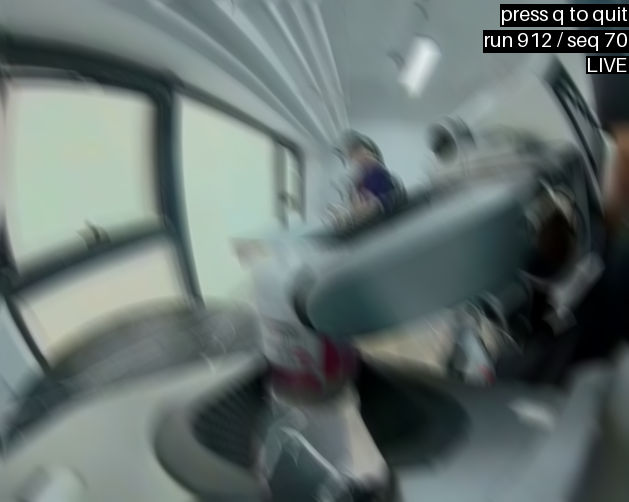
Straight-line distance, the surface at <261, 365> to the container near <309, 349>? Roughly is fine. Best guess: 3 cm.
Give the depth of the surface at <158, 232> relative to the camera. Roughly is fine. Maybe 91 cm.
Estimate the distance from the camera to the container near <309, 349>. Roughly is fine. I'd say 7 cm.
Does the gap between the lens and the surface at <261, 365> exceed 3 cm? yes
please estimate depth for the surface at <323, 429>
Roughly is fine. I'd say 25 cm.
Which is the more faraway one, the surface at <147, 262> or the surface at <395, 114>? That's the surface at <395, 114>.
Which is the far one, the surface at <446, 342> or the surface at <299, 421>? I'd go with the surface at <446, 342>.
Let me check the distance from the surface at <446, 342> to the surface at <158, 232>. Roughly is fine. roughly 212 cm
